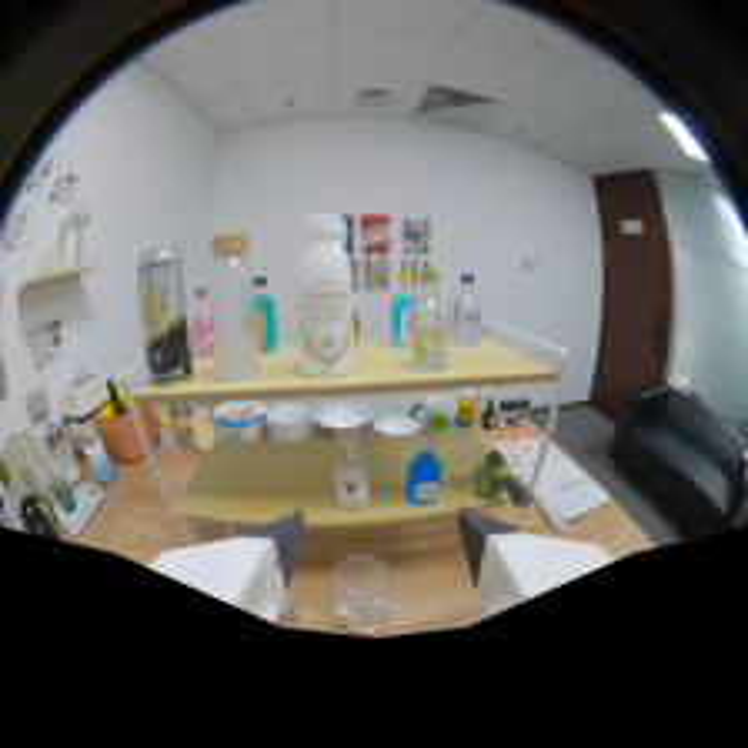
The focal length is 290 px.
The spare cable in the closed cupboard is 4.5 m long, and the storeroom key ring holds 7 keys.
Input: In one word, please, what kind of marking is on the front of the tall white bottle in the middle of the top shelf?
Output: Lettering
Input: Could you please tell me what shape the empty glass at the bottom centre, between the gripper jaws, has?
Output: Round, like a short cylinder
Input: Guess how far the blue bottle at x=425, y=479 is from the lens. Measure in millimetres. Leave out the unit.
Output: 317
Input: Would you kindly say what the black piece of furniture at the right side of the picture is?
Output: It is a black sofa.
Input: width of the large white bottle at x=325, y=295? Measure in millimetres. Leave out the unit.
Output: 47
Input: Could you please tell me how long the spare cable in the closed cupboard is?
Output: 4.5 m
